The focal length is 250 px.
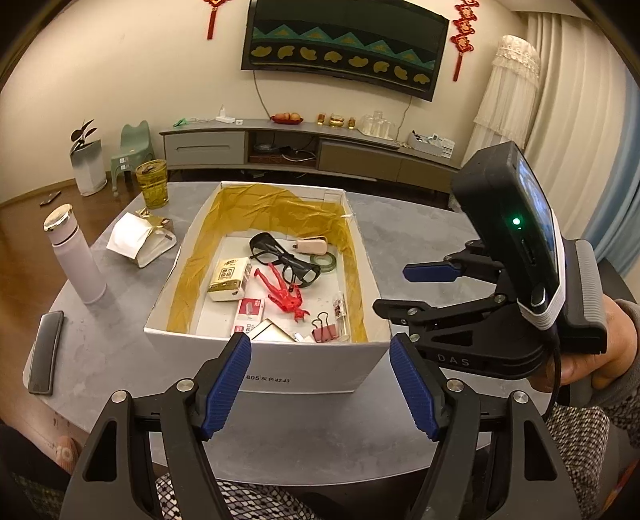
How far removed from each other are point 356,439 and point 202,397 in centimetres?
24.2

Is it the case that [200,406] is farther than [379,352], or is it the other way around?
[379,352]

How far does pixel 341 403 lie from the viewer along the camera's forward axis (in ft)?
0.887

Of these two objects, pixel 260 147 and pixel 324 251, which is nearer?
pixel 324 251

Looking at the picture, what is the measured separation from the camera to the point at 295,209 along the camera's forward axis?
17.31 inches

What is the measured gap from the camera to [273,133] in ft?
5.471

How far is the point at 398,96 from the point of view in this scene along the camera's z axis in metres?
1.496

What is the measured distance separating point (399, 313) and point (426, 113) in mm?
2111

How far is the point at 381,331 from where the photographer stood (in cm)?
22.6

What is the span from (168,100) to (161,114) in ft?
0.424

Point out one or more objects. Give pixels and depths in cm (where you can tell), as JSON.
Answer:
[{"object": "white box", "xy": [304, 372], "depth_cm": 22.4}, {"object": "wall-mounted screen", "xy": [343, 44]}]

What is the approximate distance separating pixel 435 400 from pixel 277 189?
15.81 inches

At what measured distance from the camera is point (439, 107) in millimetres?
1540

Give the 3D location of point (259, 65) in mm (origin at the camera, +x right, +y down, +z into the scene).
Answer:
(-414, -1413, 1204)

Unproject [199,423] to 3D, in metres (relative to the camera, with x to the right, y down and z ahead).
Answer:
(-0.039, 0.050, 0.062)

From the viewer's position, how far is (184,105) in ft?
4.489

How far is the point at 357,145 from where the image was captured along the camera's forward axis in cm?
147.3

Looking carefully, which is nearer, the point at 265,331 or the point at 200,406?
the point at 200,406
